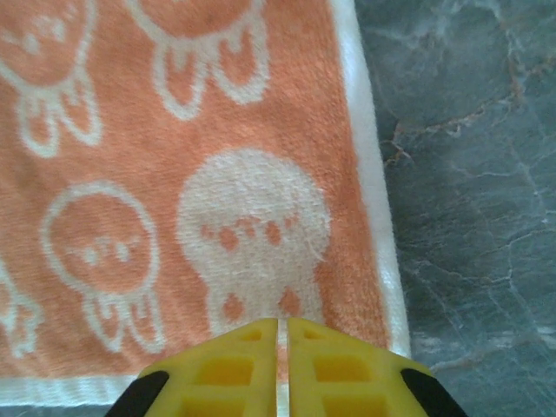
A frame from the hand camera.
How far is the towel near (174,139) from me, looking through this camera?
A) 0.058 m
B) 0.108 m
B
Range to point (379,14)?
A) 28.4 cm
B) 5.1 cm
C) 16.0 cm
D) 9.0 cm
D
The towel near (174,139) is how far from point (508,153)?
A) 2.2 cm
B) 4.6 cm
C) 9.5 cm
C
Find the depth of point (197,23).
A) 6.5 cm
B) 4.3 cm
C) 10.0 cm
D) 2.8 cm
C
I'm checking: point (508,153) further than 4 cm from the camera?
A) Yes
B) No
A
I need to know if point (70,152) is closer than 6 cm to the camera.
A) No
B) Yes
A
